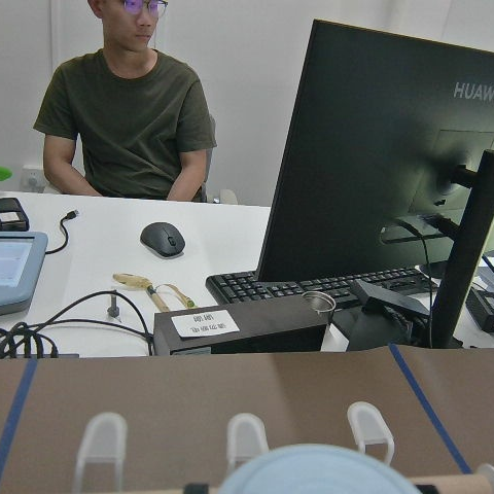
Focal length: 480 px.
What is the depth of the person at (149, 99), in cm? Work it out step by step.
True span ≈ 47.2 cm
Edges: (45, 93), (206, 103)
Span in pixels = √((206 - 45)² + (103 - 93)²) = 161 px
Depth = focal length · true span / span in pixels = 480 · 47.2 / 161 = 140.7 cm
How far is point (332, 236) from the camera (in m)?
0.623
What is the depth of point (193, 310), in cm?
65.6
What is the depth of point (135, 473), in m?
0.381
